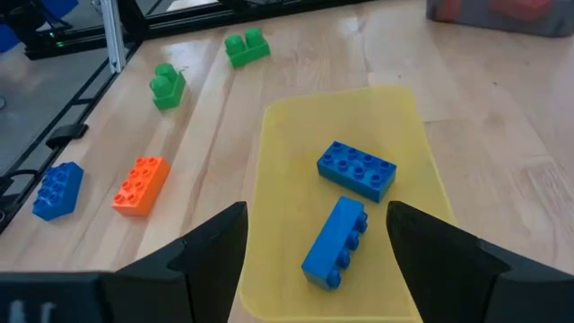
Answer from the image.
The breadth of the blue block at x=327, y=259 is about 1.0 in.
Along the camera's viewing axis, the blue block at x=327, y=259 is 7.8 in out.
Measured from the camera, the orange brick at x=134, y=198 is 11.1 in away.
In terms of distance to the camera, between the yellow bin and the green block at x=246, y=52 the larger belongs to the green block.
